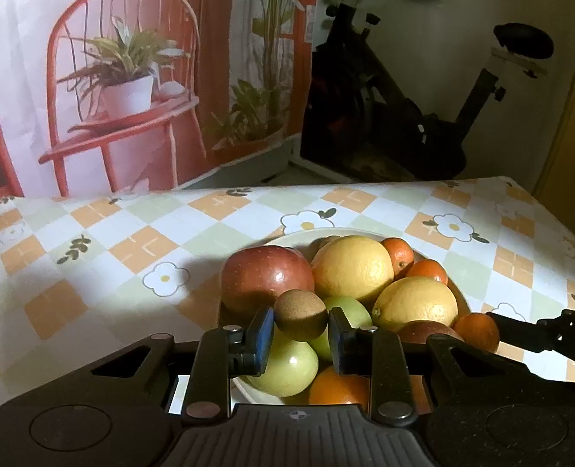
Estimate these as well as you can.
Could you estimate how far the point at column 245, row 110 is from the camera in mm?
1004 mm
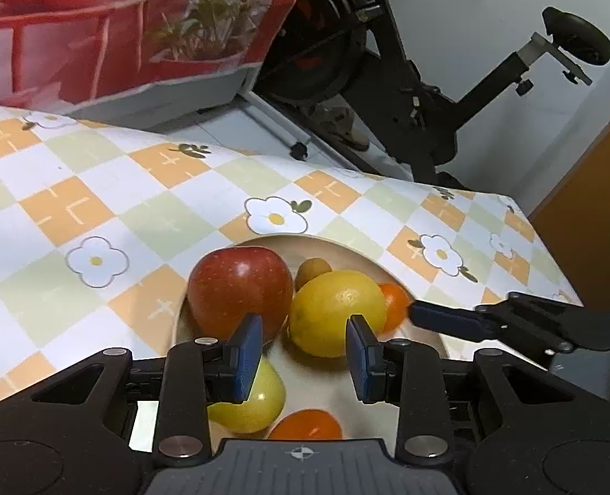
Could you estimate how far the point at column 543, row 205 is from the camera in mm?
797 mm
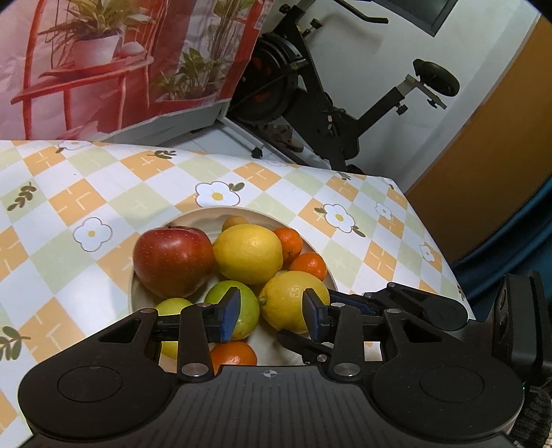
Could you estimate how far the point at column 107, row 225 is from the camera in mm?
232 mm
